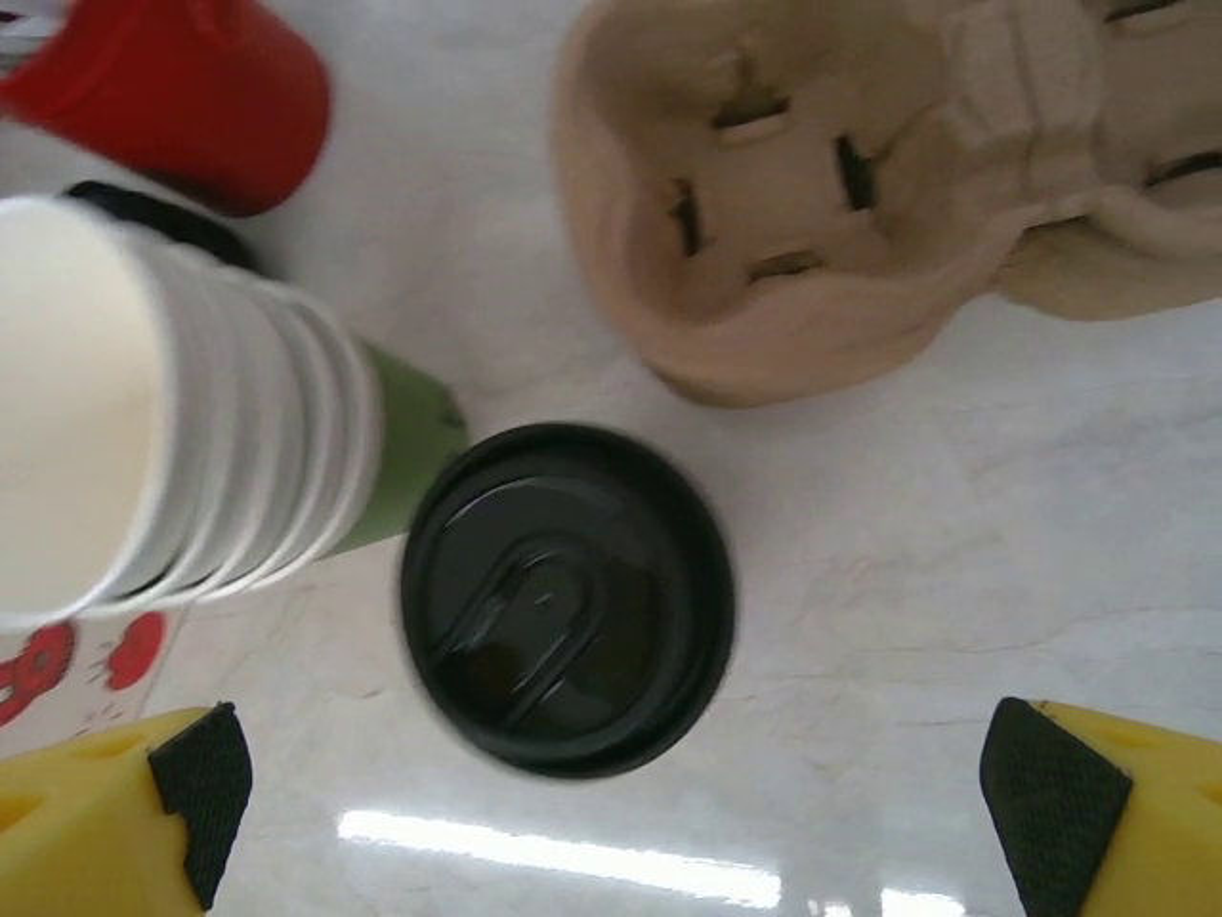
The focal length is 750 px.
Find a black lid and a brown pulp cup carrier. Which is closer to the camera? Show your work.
Black lid: pixel (566, 591), depth ≈ 17.5 cm
Brown pulp cup carrier: pixel (799, 176), depth ≈ 21.3 cm
Comparison: 17.5 < 21.3
Answer: black lid
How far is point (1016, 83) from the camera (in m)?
0.166
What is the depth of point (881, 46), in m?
0.190
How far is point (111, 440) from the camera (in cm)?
15.6
